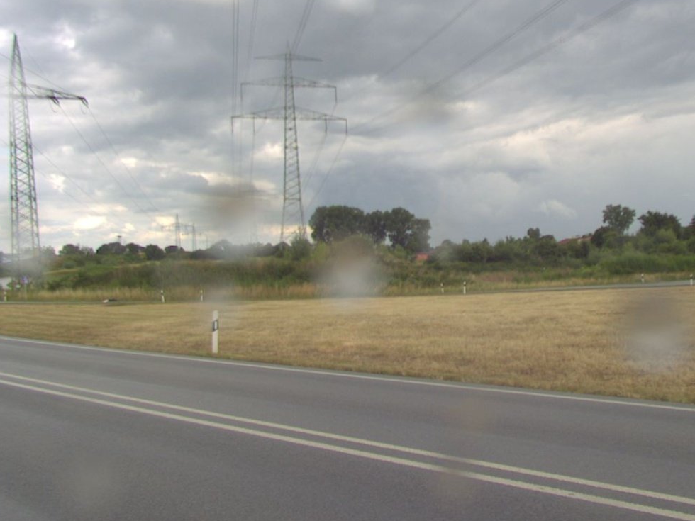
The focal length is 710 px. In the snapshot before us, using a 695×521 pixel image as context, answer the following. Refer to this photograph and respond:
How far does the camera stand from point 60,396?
10.5m

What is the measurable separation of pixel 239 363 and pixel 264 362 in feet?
1.72

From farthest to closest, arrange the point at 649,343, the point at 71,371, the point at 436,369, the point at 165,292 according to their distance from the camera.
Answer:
the point at 165,292, the point at 649,343, the point at 71,371, the point at 436,369

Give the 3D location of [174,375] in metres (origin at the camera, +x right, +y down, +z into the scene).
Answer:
(-3.14, 2.05, 13.21)

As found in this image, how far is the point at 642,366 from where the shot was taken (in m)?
12.4

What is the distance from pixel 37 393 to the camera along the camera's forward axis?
36.1 feet

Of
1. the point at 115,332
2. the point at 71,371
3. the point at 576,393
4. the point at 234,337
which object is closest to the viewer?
the point at 576,393

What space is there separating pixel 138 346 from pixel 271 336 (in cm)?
404

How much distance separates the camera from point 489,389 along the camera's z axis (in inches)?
401

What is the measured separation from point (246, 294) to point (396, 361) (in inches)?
2443

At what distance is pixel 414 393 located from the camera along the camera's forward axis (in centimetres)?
998

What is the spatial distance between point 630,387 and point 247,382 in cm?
616

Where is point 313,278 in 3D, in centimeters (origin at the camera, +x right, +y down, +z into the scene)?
(-368, 198, 7943)

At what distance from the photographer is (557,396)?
9481 mm

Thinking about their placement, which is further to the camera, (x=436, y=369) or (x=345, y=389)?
(x=436, y=369)

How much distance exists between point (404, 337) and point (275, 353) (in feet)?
15.2

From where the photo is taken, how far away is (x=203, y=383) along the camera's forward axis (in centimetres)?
1200

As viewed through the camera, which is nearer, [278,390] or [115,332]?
[278,390]

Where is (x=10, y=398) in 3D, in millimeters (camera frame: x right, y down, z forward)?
(-4779, 1910, 10468)

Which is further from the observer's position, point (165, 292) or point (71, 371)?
point (165, 292)

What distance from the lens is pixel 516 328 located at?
22.6 m

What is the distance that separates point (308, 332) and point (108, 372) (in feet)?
36.5

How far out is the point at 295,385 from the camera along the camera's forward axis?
1134 centimetres
